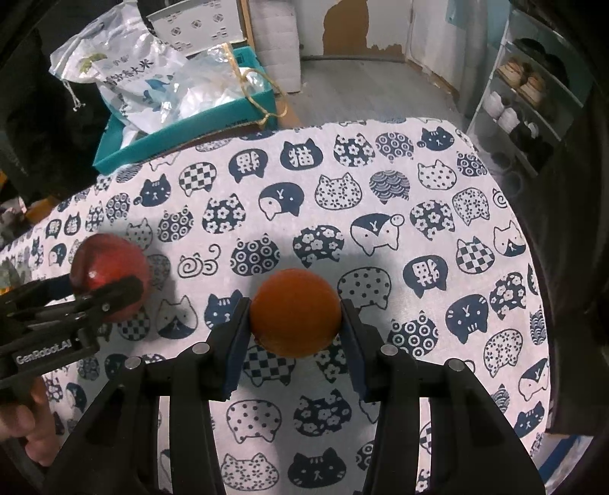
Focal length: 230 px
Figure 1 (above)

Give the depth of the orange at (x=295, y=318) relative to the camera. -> Approx. 98 mm
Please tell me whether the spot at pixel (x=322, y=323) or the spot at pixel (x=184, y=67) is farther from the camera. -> The spot at pixel (x=184, y=67)
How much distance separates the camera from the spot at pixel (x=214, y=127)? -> Approx. 329 mm
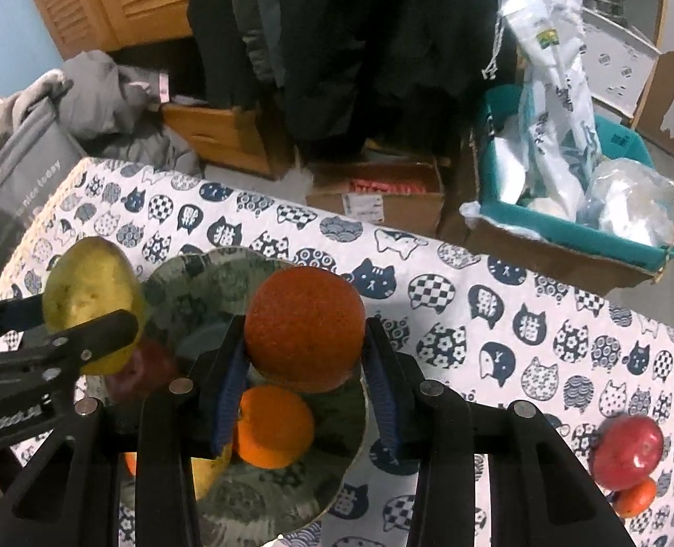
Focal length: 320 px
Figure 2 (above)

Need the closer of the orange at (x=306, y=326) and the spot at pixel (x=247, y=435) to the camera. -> The orange at (x=306, y=326)
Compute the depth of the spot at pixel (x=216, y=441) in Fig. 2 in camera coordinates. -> Approx. 63 mm
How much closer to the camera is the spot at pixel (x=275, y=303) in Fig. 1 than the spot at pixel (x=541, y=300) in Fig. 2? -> 149 mm
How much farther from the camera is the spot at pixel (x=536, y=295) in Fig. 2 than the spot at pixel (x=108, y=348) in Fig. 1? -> 92 mm
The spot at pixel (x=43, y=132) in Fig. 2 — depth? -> Approx. 329 mm
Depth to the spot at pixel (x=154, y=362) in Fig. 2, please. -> Approx. 218 mm
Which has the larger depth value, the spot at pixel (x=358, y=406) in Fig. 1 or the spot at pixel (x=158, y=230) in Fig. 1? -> The spot at pixel (x=158, y=230) in Fig. 1
